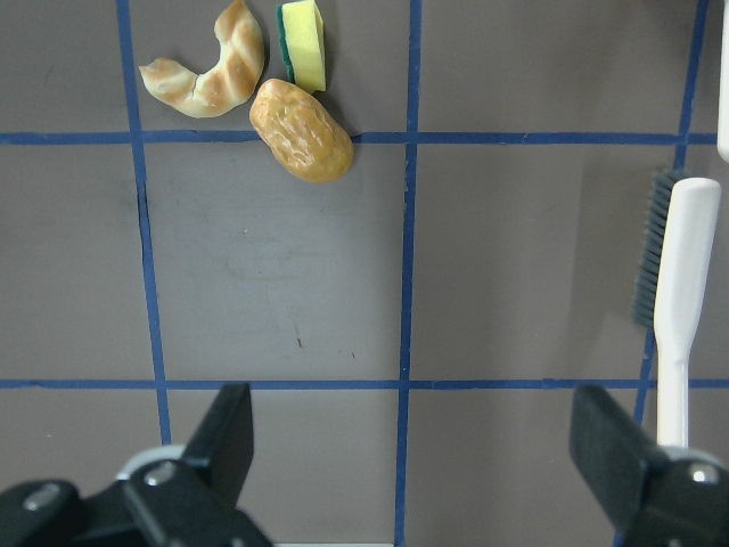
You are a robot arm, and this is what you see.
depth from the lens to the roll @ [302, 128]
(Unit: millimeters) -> 409 mm
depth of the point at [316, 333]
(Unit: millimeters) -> 496 mm
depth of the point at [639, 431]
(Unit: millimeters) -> 114 mm
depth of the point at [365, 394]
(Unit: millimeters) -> 508 mm
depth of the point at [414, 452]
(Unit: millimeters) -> 518 mm
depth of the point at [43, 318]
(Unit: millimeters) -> 490 mm
